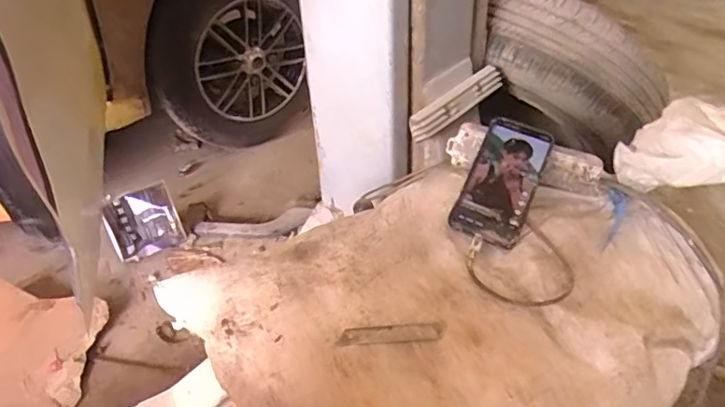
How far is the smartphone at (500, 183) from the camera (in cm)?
61.4
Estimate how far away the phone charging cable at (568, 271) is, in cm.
54.8
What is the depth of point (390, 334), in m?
0.49
